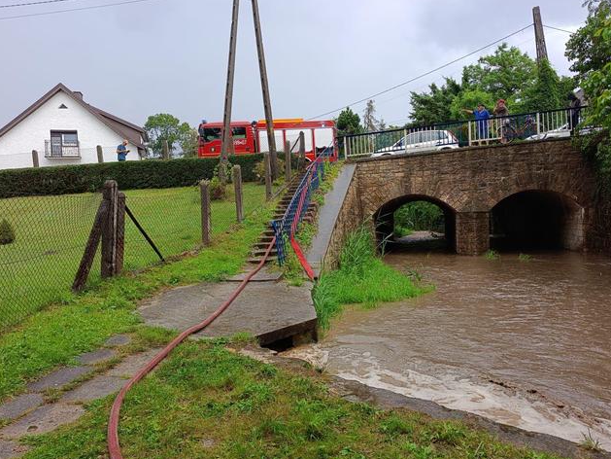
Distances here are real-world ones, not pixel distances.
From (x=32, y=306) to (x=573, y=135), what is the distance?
16487 mm

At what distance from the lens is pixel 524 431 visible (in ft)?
12.1

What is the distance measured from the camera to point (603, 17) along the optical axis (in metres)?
14.5

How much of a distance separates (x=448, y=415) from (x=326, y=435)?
105 centimetres

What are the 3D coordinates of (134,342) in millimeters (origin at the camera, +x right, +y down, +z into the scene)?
(-1792, 1186, 5532)

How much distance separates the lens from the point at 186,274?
900cm

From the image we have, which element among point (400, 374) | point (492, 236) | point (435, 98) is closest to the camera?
point (400, 374)

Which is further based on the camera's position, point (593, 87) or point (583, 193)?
point (583, 193)

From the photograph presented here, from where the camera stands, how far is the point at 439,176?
717 inches

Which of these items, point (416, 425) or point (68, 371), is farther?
point (68, 371)

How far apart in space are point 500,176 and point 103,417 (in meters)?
16.5

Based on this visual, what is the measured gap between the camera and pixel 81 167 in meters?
23.4

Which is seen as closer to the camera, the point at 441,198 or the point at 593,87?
the point at 593,87

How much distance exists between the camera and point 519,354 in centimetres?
692

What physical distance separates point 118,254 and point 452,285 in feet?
26.0

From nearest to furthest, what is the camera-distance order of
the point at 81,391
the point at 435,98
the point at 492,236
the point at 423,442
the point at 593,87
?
the point at 423,442 < the point at 81,391 < the point at 593,87 < the point at 492,236 < the point at 435,98

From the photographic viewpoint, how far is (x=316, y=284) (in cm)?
914

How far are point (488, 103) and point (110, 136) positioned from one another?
81.3ft

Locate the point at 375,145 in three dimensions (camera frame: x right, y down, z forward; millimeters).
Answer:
(2659, -3193, 20140)

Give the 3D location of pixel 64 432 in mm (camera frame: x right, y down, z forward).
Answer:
(-1592, 1338, 3482)

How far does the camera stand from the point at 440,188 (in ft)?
60.0

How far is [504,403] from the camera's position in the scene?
4.94m

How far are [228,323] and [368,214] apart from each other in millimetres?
12879
